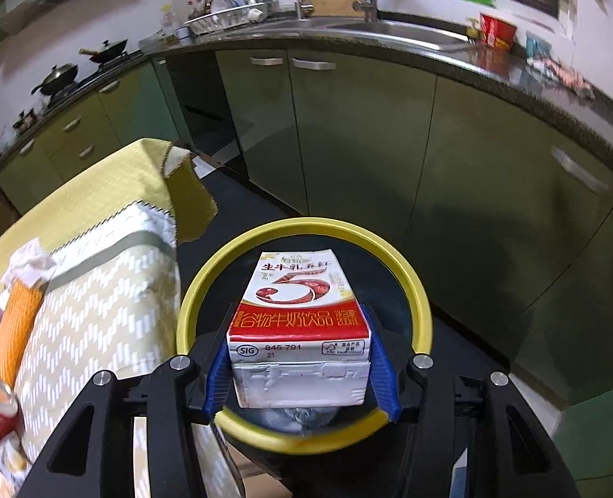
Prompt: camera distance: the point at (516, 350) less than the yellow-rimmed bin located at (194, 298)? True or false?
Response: False.

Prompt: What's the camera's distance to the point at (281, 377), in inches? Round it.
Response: Approximately 4 inches.

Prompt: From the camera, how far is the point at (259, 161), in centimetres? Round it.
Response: Approximately 108 centimetres.

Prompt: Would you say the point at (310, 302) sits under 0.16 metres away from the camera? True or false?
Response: True.

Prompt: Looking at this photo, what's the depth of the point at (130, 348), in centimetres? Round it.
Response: Approximately 17 centimetres.

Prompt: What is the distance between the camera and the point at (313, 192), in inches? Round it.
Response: Approximately 37 inches.

